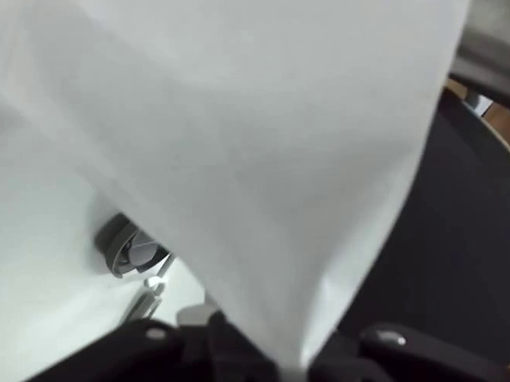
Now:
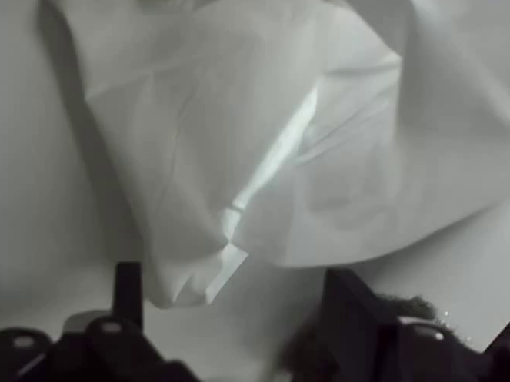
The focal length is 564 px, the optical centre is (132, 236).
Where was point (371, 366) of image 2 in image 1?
on the gripper
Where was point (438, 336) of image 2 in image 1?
on the gripper
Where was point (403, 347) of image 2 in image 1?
on the gripper
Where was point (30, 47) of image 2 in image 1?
out of view
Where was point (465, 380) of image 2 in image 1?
on the gripper
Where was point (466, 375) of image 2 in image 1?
on the gripper
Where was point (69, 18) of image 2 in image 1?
out of view
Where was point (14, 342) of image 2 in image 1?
on the gripper
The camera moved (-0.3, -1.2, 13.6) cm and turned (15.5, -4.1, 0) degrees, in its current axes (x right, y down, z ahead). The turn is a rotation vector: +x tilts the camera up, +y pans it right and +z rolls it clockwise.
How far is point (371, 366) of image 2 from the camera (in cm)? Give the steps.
In image 1: it moves with the camera, so can't triangulate
Depth ≈ 13.6 cm
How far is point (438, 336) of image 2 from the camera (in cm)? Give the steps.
In image 1: it moves with the camera, so can't triangulate
Depth ≈ 12.4 cm
